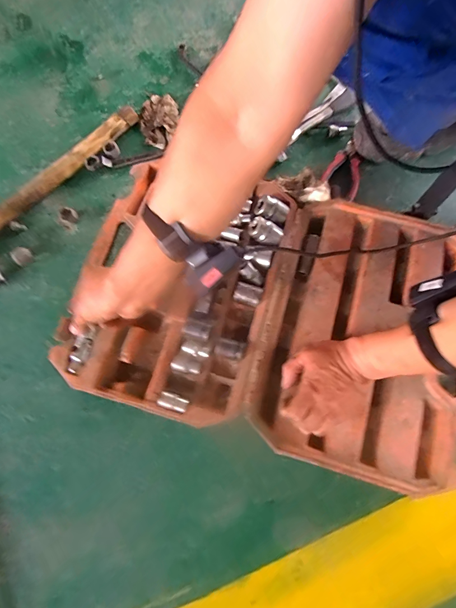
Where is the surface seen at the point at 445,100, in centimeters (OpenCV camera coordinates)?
(31.0, -29.0, 43.3)

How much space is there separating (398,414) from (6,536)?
0.567m

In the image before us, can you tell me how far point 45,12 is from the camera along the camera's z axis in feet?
2.318

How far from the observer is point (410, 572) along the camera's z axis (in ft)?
1.341

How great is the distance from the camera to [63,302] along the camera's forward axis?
1.754ft

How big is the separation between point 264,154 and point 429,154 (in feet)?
1.540

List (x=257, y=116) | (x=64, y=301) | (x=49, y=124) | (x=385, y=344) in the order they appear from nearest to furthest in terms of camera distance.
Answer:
(x=257, y=116), (x=385, y=344), (x=64, y=301), (x=49, y=124)

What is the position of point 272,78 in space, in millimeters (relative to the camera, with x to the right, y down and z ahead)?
(33, -166, 228)

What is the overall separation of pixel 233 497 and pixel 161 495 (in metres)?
0.103

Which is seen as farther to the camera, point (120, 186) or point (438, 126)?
point (120, 186)

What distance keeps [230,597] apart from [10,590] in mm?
290

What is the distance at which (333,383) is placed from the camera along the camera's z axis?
0.404 m

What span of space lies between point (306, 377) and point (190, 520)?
0.257 metres

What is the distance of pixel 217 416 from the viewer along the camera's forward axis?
0.427 metres

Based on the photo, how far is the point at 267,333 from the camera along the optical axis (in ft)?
1.477

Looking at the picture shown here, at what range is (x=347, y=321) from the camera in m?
0.479

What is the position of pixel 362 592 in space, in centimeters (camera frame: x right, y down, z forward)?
(17.7, 38.0, 40.9)

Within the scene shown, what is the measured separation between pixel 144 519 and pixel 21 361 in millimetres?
304

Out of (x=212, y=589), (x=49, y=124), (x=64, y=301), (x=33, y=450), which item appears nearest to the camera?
(x=212, y=589)

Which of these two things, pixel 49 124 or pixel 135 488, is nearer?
pixel 135 488

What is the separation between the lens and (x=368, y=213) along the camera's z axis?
504 mm

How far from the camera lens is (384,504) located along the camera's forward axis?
1.426ft

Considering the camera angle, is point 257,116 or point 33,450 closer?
point 257,116
